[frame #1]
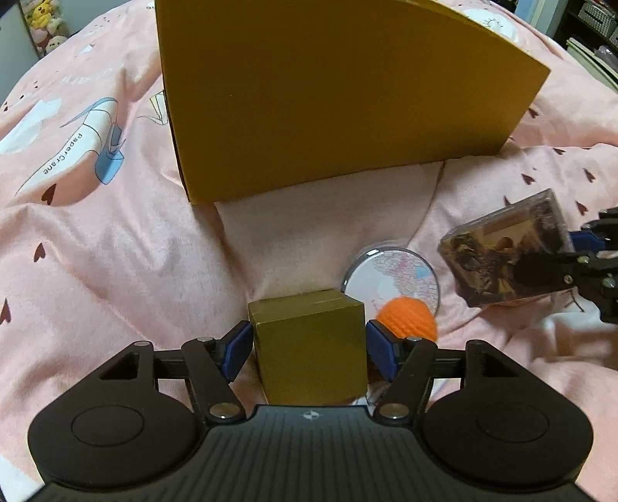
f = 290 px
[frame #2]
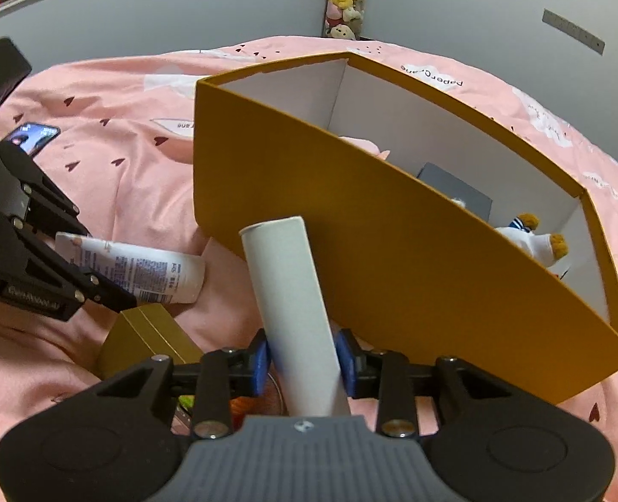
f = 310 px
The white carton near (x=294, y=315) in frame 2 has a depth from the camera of 4.6 inches.
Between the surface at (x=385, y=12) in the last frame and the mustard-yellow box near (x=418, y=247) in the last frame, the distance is 93.3 inches.
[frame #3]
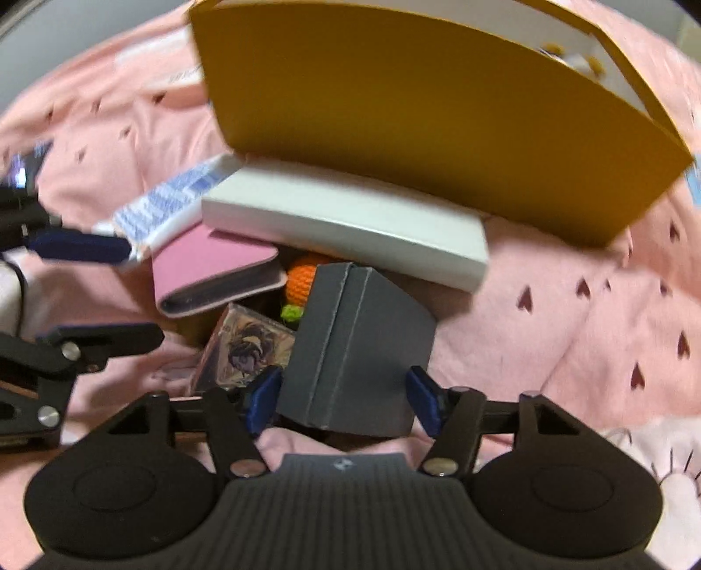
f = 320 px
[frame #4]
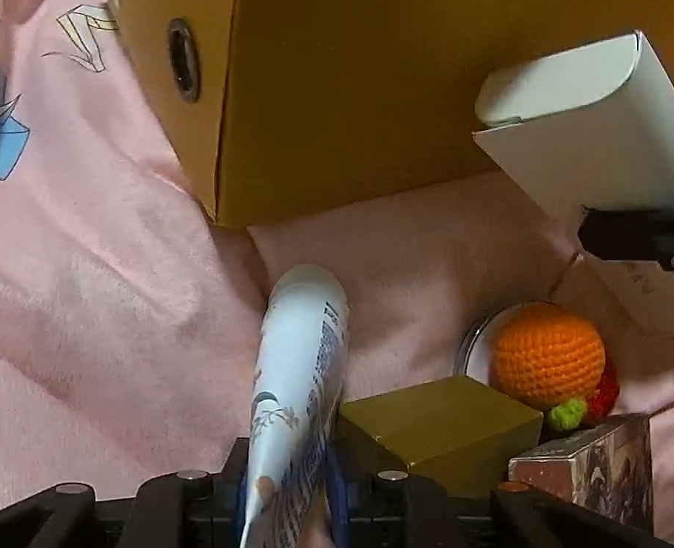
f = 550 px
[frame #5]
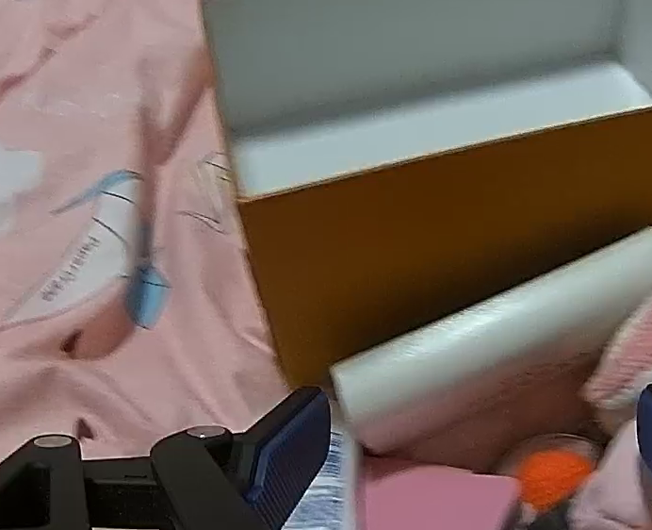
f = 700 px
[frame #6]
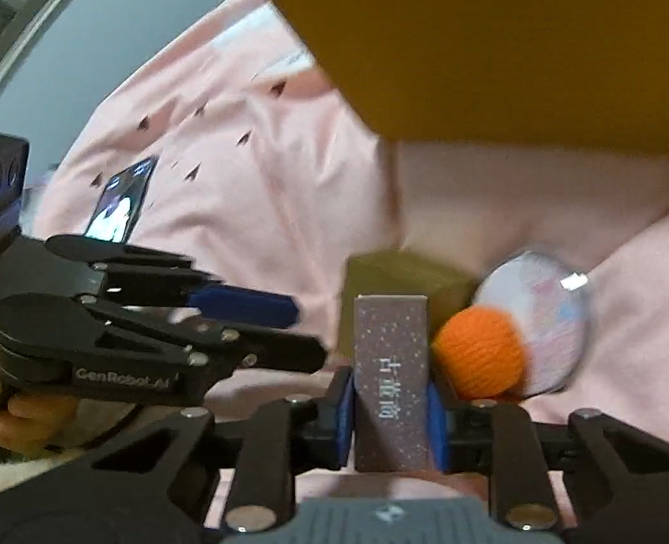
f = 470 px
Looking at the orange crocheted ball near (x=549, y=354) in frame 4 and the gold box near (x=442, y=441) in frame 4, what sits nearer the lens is the gold box.
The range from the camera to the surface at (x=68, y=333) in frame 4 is 5.4 inches.
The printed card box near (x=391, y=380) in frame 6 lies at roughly 5.0 inches from the camera.
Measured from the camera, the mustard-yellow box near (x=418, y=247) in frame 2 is 5.7 inches away.
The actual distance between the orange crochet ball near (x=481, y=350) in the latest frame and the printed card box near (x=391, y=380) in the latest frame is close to 3.3 inches.
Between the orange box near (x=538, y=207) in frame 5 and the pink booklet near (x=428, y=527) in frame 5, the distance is 5.4 inches.
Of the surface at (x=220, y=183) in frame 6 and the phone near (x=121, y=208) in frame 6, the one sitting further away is the phone near (x=121, y=208) in frame 6.
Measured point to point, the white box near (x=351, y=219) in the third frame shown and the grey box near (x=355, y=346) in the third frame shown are 2.8 inches apart.
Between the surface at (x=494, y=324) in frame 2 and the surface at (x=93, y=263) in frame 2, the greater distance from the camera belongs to the surface at (x=93, y=263) in frame 2.
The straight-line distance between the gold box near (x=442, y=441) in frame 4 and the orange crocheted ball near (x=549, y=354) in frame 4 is 2.2 inches.
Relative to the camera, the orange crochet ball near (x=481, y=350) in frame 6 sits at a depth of 7.7 inches.
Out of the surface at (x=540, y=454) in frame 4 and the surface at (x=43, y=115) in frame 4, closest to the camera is the surface at (x=540, y=454) in frame 4.
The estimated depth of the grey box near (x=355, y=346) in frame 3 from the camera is 4.6 inches.
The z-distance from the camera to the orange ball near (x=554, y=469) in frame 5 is 11.4 inches.
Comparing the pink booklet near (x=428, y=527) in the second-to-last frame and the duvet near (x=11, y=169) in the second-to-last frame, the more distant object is the duvet.
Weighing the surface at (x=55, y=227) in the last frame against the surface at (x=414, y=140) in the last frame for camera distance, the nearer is the surface at (x=414, y=140) in the last frame.
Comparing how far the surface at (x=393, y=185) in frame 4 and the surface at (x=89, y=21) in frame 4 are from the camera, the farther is the surface at (x=89, y=21) in frame 4.
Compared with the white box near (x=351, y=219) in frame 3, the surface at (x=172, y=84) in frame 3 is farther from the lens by 3.3 inches.
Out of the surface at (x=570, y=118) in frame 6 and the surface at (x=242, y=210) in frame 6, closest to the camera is the surface at (x=570, y=118) in frame 6.
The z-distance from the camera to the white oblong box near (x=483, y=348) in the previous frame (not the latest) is 11.1 inches.
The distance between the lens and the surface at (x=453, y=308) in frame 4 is 8.3 inches.
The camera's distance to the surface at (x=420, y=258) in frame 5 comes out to 11.0 inches.
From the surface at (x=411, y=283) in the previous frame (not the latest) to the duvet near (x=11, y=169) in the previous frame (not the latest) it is 10.7 inches.
